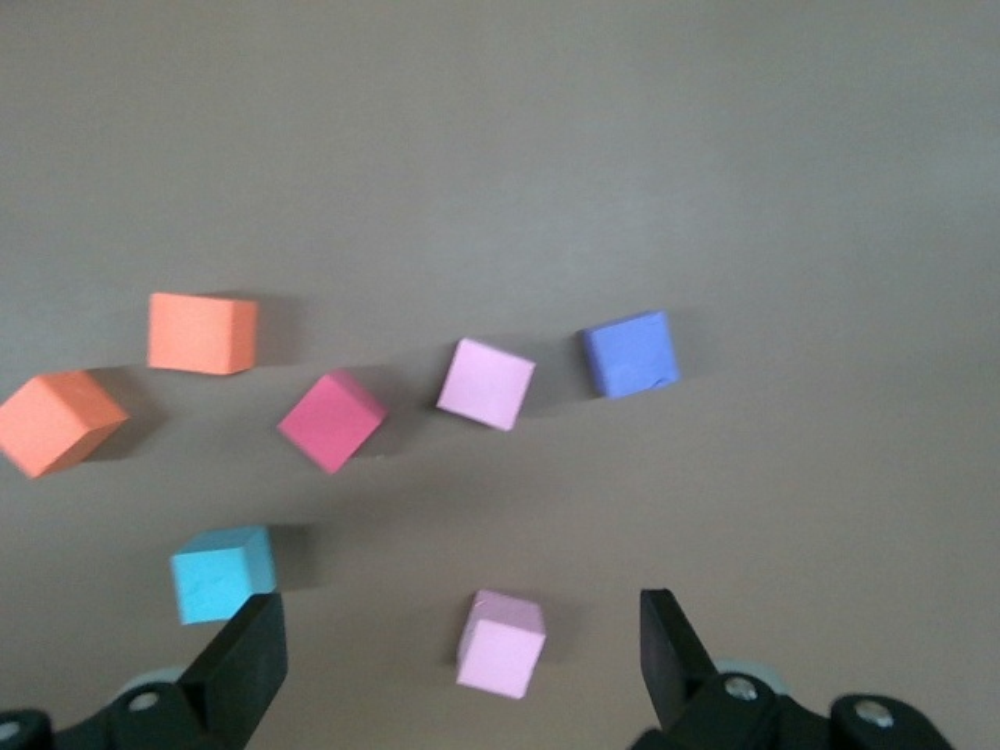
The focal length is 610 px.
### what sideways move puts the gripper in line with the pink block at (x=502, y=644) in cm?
right: 1.3 centimetres

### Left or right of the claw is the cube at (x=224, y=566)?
left

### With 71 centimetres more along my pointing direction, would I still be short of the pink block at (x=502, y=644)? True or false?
false

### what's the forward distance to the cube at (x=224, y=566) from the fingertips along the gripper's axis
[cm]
32.5 centimetres

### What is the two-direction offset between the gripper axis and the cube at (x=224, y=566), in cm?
left: 21.9 centimetres / down: 13.6 centimetres

